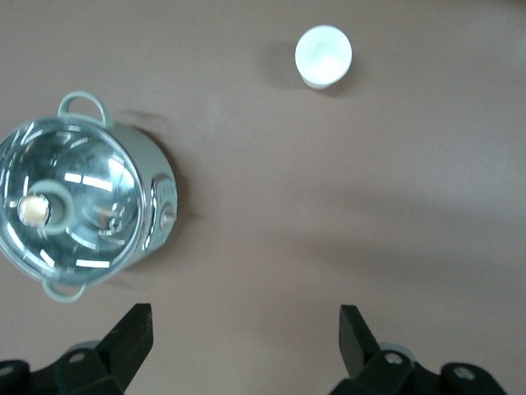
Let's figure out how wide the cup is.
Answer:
7.8 cm wide.
